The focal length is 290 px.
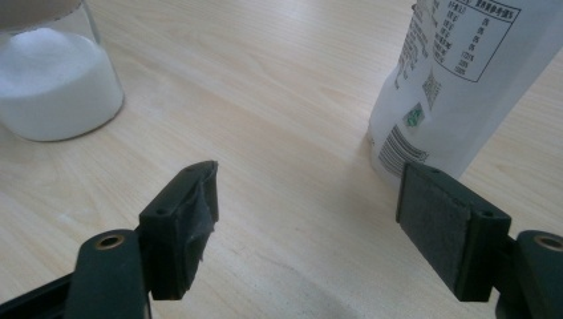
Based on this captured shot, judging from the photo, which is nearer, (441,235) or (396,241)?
(441,235)

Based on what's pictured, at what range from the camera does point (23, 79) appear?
0.536ft

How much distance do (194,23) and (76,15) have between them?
0.588 feet

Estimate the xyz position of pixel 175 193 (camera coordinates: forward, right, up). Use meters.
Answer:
(0.076, -0.028, -0.009)

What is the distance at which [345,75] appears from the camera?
10.42 inches

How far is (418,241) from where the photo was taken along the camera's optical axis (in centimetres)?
8.8

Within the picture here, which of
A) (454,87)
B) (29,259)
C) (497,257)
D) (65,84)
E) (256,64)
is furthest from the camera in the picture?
(256,64)

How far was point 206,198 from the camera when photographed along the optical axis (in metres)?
0.087

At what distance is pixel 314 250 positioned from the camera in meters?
0.151

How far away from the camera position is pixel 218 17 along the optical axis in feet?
1.109

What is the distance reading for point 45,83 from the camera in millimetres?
169

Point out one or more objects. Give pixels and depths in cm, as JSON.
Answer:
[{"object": "table", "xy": [279, 87], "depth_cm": 24.8}]

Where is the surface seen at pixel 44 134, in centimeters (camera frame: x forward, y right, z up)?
(19.0, -15.7, 1.6)

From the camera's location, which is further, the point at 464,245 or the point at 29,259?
the point at 29,259

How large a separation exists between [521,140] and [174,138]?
0.834 feet

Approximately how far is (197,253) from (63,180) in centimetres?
15.1

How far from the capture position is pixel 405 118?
14.8 cm

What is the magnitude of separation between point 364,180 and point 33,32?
20.2 cm
